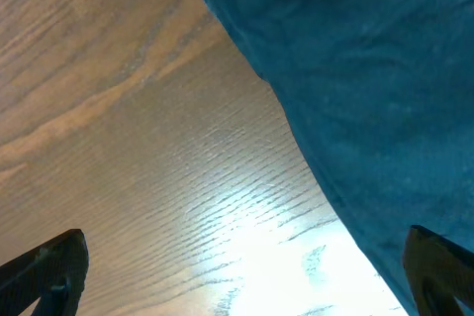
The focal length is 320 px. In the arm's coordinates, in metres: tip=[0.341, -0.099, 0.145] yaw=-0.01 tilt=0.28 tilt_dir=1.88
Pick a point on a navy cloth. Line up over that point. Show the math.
Navy cloth: at (402, 49)
Spot straight below the gripper: (262, 149)
Gap right in the picture ≈ 0.095 m
Gap up in the picture ≈ 0.074 m
Picture right, in the arm's axes = (cos(yaw), sin(yaw)) = (cos(-0.01), sin(-0.01)) = (1.000, -0.010)
Picture up, in the arm's axes = (-sin(yaw), cos(yaw)) = (0.010, 1.000)
Move = gap right × picture right + gap up × picture up = 0.095 × (1.000, -0.010) + 0.074 × (0.010, 1.000) = (0.096, 0.073) m
New position = tip + move = (0.341, -0.099) + (0.096, 0.073) = (0.437, -0.026) m
Distance to move = √(0.096² + 0.073²) = 0.121 m
Lined up before the move (within 0.02 m)? 0.121 ≥ 0.02, so no
